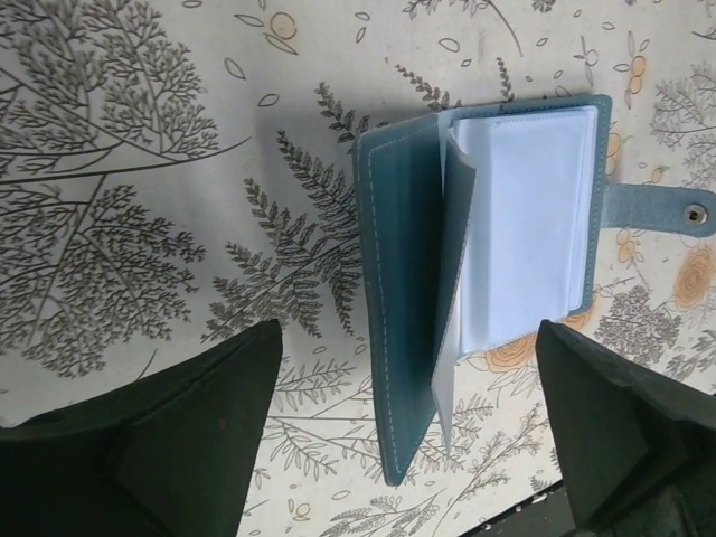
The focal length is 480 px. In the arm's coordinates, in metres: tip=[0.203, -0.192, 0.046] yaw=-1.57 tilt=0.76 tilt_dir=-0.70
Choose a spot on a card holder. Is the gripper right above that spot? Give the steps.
Card holder: pixel (497, 217)
Where the gripper would land: (359, 296)
Error right in the picture ≈ 0.052 m
Error up in the picture ≈ 0.027 m
Picture right, in the arm's axes = (cos(yaw), sin(yaw)) = (cos(-1.57), sin(-1.57)) = (0.001, -1.000)
Picture up, in the arm's axes = (-sin(yaw), cos(yaw)) = (1.000, 0.001)
Move = error right * picture right + error up * picture up = 0.052 * (0.001, -1.000) + 0.027 * (1.000, 0.001) = (0.027, -0.052) m
Target = tip + move = (0.203, -0.192) + (0.027, -0.052) = (0.230, -0.244) m
Length of the move = sqrt(0.027^2 + (-0.052)^2) = 0.059 m
Lined up (within 0.02 m)? 0.059 >= 0.02, so no
